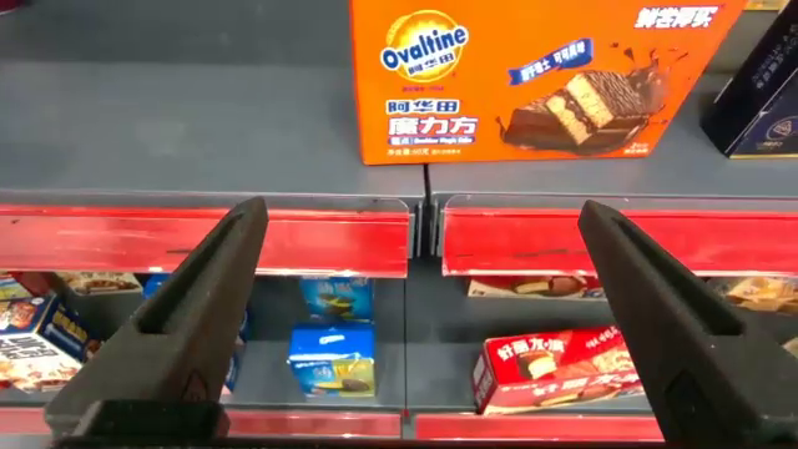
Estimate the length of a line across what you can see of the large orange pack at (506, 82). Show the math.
Physical size ≈ 17.0 cm
Edges: (357, 82), (693, 82)
Size in the image = 693 − 357 = 336 px
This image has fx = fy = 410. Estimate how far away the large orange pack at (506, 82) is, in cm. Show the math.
Depth = focal length × physical size ÷ size in the image = 410 × 17.0 ÷ 336 = 20.7 cm
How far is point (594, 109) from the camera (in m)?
0.216
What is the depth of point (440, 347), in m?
0.595
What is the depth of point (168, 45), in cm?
31.8
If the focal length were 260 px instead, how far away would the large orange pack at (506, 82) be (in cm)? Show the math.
Depth = focal length × physical size ÷ size in the image = 260 × 17.0 ÷ 336 = 13.2 cm
